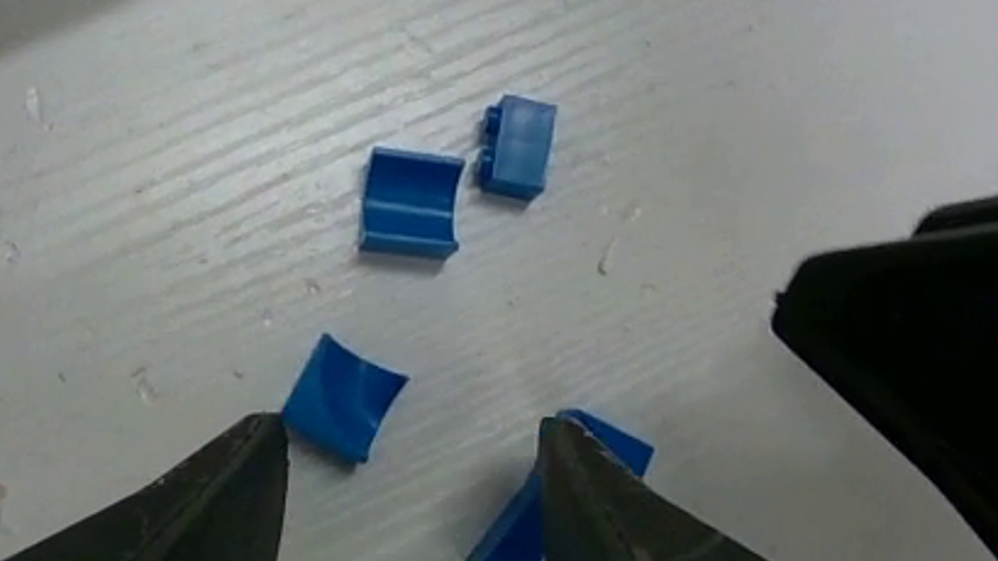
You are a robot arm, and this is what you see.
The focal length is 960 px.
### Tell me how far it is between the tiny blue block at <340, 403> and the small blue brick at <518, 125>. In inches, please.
2.2

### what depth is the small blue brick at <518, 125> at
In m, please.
0.166

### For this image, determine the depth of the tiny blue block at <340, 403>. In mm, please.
154

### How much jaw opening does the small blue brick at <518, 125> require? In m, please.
0.012

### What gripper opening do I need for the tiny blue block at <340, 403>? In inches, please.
0.6

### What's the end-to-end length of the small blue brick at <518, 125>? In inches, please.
0.7

